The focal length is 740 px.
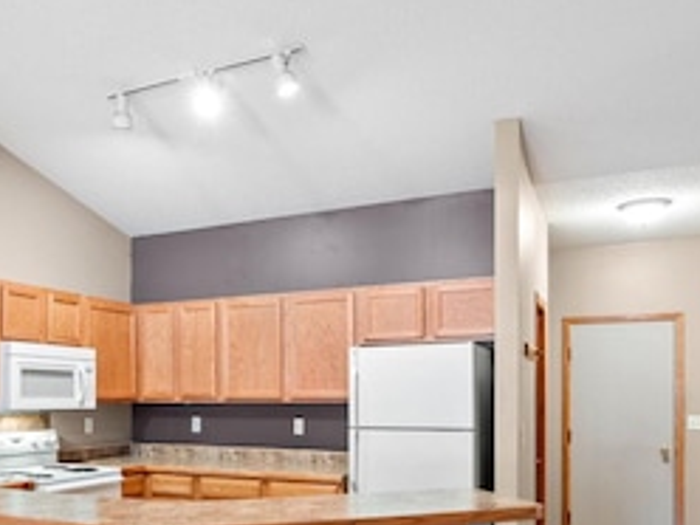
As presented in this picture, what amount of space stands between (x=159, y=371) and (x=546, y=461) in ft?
10.4

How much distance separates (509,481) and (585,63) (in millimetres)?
2055

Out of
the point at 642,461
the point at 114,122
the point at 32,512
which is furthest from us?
the point at 642,461

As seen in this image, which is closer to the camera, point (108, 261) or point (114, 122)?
point (114, 122)

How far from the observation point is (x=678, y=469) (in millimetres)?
6263

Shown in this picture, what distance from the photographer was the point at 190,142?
4.75 meters

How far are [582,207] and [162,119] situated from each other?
300cm

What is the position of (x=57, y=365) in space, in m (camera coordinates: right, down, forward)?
(-1.90, 0.67, 4.55)

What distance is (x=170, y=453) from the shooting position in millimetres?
5528

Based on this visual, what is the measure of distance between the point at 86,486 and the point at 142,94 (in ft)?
7.70

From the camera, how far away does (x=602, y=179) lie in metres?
4.95

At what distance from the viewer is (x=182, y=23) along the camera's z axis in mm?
3693

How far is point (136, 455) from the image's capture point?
5555 millimetres

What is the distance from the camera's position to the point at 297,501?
7.02 ft

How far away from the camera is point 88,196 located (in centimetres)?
540

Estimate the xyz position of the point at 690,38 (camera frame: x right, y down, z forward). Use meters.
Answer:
(1.46, -0.94, 3.69)

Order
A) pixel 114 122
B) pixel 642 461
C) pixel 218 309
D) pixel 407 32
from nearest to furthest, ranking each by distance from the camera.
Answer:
pixel 407 32
pixel 114 122
pixel 218 309
pixel 642 461

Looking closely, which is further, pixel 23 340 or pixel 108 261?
pixel 108 261

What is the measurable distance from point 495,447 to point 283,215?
2.40 m

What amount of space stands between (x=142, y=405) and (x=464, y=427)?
2946mm

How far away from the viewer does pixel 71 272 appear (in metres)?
5.28

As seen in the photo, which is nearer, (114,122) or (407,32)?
(407,32)

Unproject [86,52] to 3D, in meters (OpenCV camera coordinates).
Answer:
(-1.39, -1.06, 3.93)
